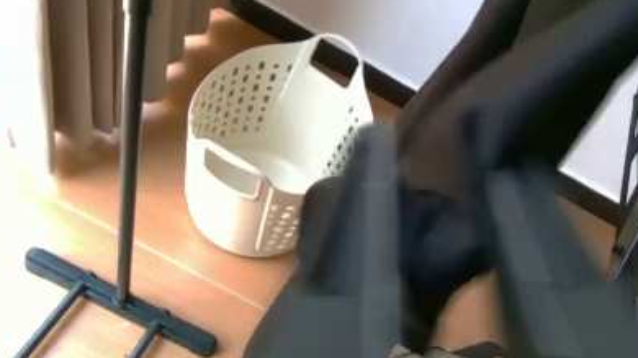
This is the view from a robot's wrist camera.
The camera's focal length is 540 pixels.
how far away is the point at [71, 268] from the camera in this shot
A rough figure will do. Spell it out.

Four feet

how far away is the point at [347, 18] from the camera in this shot
A rough figure will do. Spell it out.

Five feet

how far away is the point at [252, 10] from the camera in this shot
A rough figure will do. Spell it out.

Six feet

how far away is the point at [200, 244] from the camera in this shot
A rough figure will do. Spell it out.

Four feet

